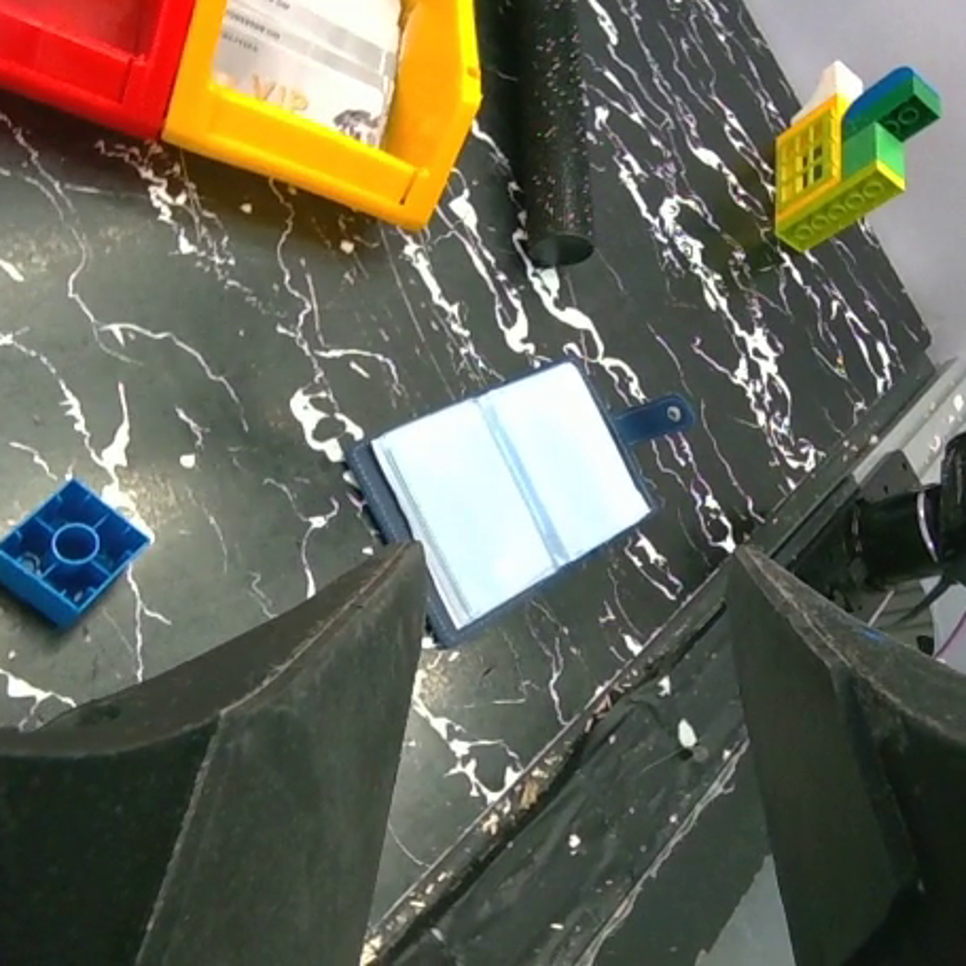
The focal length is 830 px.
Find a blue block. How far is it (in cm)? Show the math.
Location: (60, 558)
Opposite edges: (22, 599), (107, 507)
Apparent span = sqrt((107 - 22)^2 + (599 - 507)^2) = 125 px
True span: about 4.0 cm
Distance = focal length * true span / apparent span = 830 * 4.0 / 125 = 26.6 cm
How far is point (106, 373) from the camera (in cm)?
32.5
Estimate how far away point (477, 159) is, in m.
0.48
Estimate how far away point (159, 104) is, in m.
0.33
